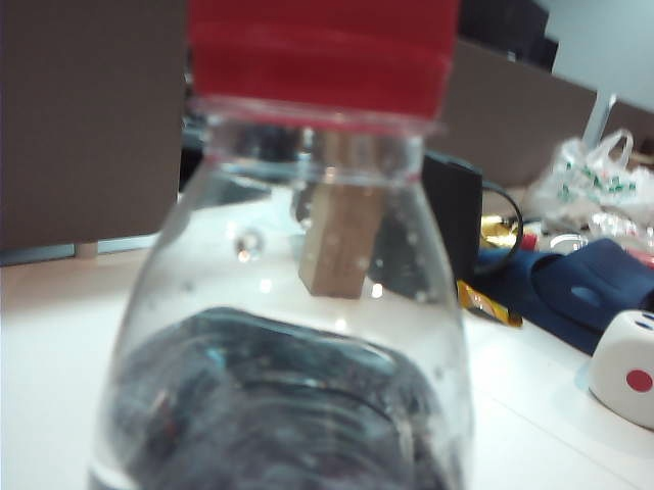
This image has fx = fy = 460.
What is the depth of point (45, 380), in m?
0.337
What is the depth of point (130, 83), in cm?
47.6
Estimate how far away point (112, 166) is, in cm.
49.8
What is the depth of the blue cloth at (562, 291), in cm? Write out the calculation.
Physical size ~ 11.7 cm
Edge pixels: (542, 328), (592, 241)
Apparent size = sqrt((592 - 542)**2 + (328 - 241)**2) = 100 px
Distance from the camera = focal length * physical size / apparent size = 460 * 11.7 / 100 = 53.8 cm
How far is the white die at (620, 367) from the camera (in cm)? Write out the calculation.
Physical size ~ 9.4 cm
Edge pixels: (620, 312), (620, 415)
Apparent size = 415 - 312 = 103 px
Distance from the camera = focal length * physical size / apparent size = 460 * 9.4 / 103 = 42.0 cm
